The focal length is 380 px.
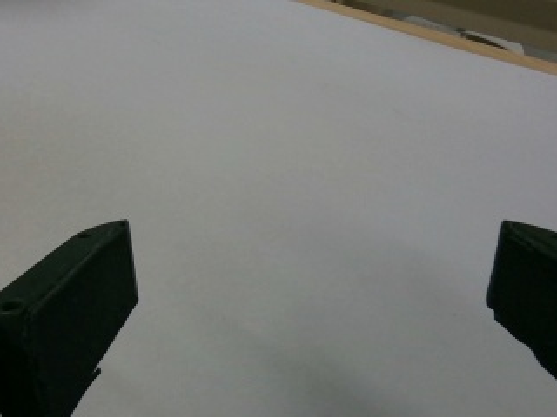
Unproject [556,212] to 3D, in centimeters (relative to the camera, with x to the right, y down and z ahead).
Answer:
(15.1, 0.2, 20.5)

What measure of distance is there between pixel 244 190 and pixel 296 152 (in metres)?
0.046

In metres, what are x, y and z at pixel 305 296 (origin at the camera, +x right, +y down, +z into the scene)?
(0.011, 0.037, 0.158)

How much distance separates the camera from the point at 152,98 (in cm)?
25.7

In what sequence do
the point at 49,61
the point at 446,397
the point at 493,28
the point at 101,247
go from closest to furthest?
the point at 101,247
the point at 446,397
the point at 49,61
the point at 493,28

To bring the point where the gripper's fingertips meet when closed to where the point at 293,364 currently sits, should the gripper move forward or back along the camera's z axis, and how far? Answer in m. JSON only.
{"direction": "forward", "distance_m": 0.025}

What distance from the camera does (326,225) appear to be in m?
0.187

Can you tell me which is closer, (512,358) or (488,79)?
(512,358)

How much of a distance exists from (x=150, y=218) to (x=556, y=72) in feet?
1.345

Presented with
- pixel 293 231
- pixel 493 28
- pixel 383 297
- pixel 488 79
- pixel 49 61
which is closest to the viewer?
pixel 383 297

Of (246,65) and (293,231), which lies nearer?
(293,231)

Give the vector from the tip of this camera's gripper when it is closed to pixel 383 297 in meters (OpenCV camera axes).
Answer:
(0.036, 0.031, 0.047)

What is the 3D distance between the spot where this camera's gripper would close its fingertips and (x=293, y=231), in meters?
0.070

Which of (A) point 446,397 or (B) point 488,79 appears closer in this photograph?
(A) point 446,397

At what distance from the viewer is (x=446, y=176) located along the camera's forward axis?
0.724 feet

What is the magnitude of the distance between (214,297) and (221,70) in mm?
201

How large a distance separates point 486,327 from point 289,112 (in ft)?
0.565

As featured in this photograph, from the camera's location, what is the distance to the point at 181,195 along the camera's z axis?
7.64 inches

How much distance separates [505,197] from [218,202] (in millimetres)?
159

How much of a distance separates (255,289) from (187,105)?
0.150 metres

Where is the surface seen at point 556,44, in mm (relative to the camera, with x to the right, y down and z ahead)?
(844, -501, 1147)

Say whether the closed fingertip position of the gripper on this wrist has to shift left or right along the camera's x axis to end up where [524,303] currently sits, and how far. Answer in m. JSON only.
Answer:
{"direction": "right", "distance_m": 0.044}

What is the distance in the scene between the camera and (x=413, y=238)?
0.605ft

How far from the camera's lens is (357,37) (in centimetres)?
35.8

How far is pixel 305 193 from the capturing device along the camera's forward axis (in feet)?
0.661

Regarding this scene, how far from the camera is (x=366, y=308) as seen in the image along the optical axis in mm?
155

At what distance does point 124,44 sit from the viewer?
31.2cm
